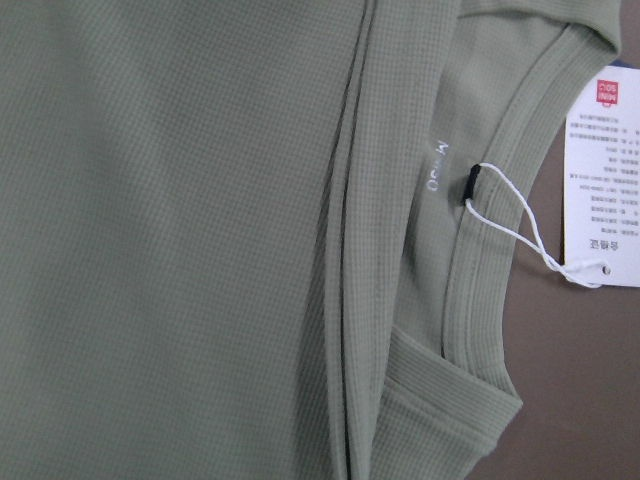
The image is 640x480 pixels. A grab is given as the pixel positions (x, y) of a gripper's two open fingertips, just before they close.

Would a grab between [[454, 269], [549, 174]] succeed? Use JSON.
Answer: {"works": true}

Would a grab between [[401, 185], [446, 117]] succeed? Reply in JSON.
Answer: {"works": false, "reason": "misses"}

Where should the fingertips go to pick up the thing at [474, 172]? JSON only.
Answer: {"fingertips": [[471, 258], [541, 198]]}

